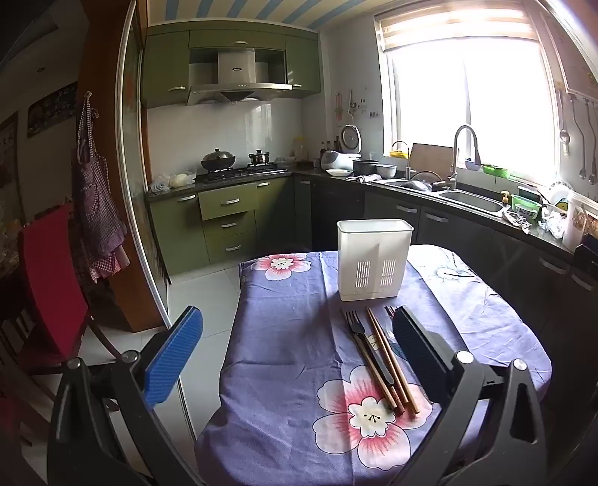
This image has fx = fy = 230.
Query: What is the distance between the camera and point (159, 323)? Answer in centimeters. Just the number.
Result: 128.1
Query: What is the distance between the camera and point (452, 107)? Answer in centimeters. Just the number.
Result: 114.8
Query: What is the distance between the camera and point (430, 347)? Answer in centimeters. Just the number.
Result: 6.9
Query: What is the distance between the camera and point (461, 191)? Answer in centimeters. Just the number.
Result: 113.1
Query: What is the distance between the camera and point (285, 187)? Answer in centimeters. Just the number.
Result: 199.9
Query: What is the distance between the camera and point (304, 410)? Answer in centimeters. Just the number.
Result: 24.9
